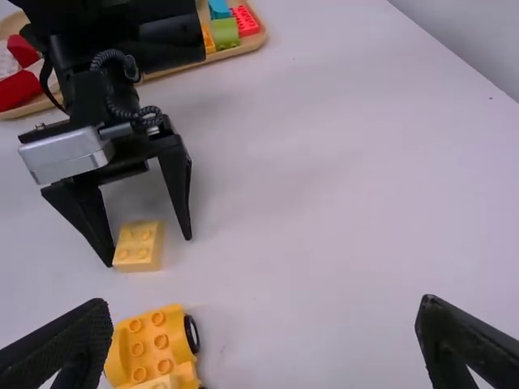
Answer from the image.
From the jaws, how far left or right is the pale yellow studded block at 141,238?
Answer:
Estimate: 10.0 centimeters left.
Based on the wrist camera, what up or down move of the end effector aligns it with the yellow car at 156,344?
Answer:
About 11.1 centimeters down.
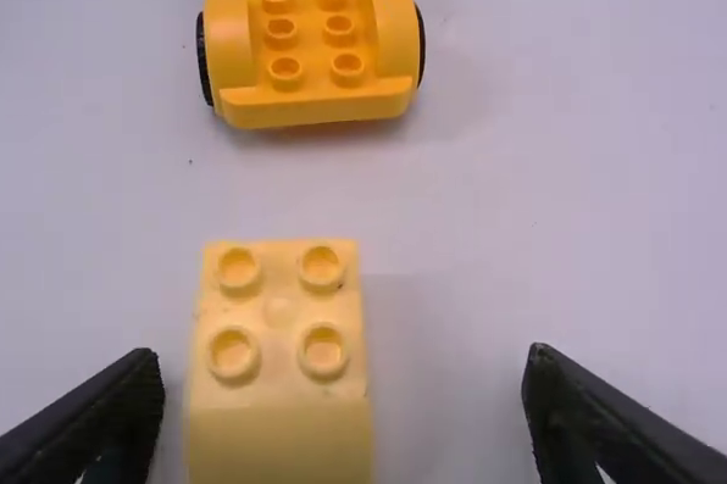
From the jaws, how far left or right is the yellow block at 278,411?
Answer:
Estimate: 1.0 centimeters left.
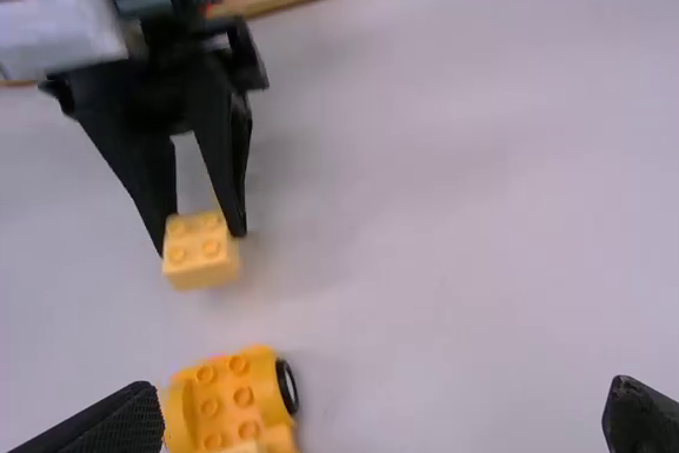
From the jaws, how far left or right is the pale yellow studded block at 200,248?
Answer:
Estimate: 8.8 centimeters left.
